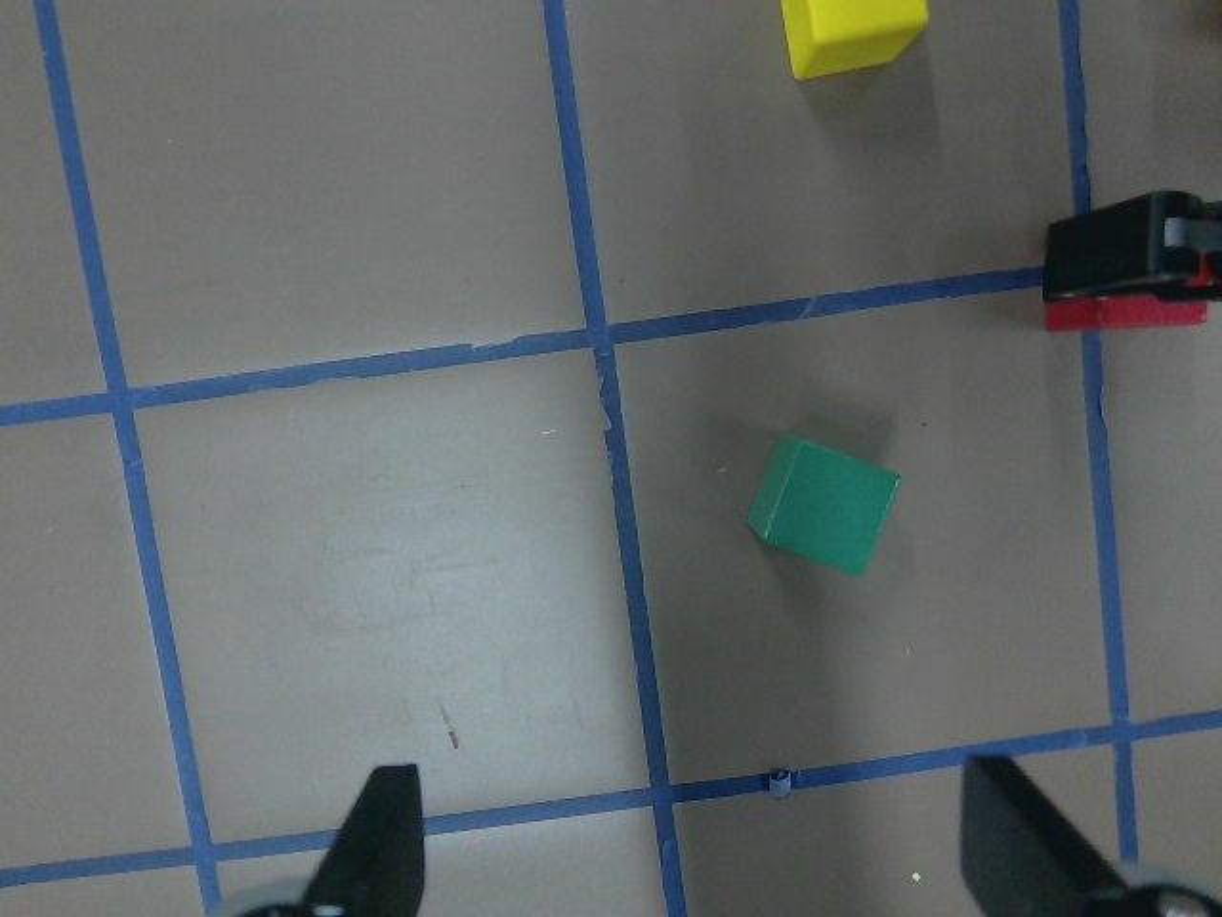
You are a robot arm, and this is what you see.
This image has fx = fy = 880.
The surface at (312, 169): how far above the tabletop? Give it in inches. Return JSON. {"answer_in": 0.0}
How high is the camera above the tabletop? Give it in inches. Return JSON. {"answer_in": 17.2}
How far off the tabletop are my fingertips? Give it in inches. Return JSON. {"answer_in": 11.2}
